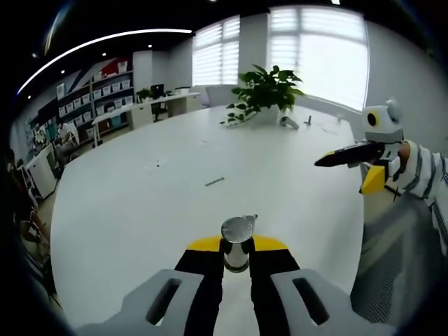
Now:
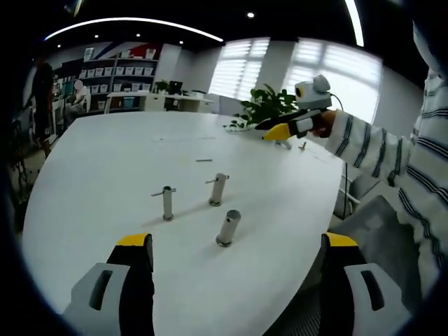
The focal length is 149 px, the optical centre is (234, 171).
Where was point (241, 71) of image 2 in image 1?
[219, 55]
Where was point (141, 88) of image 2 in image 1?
[124, 103]
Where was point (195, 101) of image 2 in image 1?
[182, 99]
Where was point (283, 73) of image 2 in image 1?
[264, 46]
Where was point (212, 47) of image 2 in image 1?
[183, 41]
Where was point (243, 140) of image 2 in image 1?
[246, 133]
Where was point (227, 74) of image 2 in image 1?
[206, 62]
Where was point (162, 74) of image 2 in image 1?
[141, 82]
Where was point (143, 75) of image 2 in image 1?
[122, 90]
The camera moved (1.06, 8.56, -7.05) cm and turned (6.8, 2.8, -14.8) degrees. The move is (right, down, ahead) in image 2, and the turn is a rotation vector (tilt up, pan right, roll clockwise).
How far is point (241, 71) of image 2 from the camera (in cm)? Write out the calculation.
Same point in image 1: (219, 55)
Lens distortion: too large to triangulate
Depth by eye: about 304.0 cm
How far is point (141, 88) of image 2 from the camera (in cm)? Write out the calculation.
Same point in image 1: (124, 103)
Lens distortion: too large to triangulate
Depth by eye: about 348.8 cm
